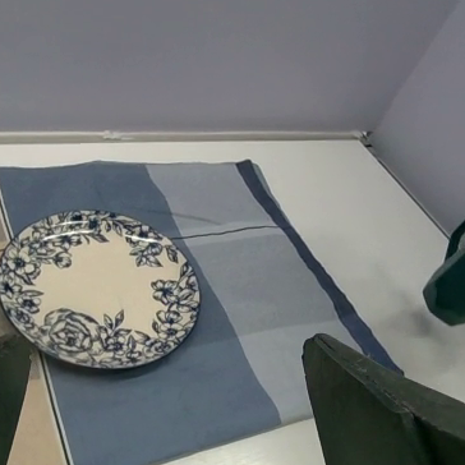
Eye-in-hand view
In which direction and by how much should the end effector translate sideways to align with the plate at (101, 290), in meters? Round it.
0.08 m left.
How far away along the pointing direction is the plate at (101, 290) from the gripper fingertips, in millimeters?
About 253 mm.
